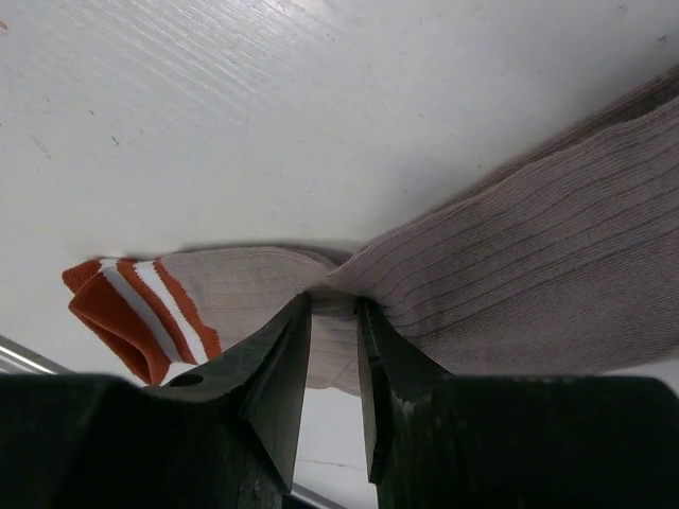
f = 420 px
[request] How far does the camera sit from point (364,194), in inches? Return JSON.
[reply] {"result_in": 4.7}
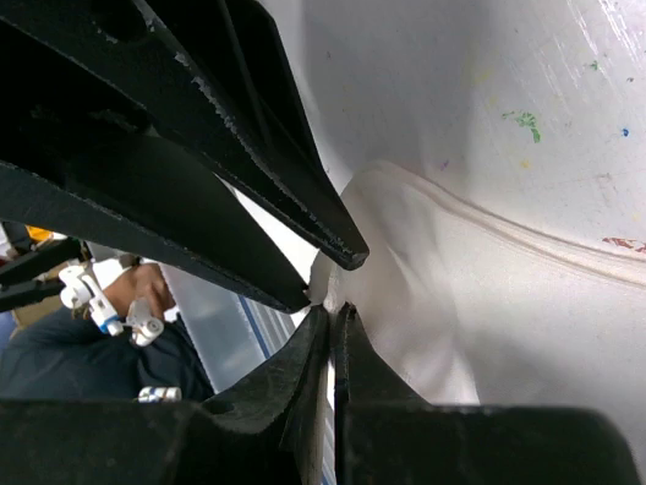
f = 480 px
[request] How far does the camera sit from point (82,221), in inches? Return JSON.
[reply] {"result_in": 4.4}
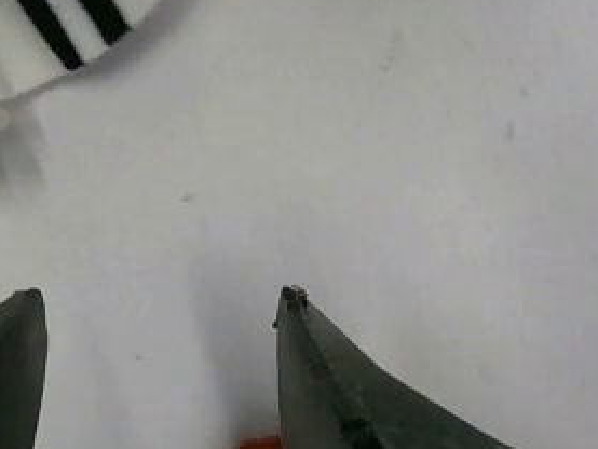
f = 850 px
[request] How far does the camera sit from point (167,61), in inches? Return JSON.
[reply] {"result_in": 8.2}
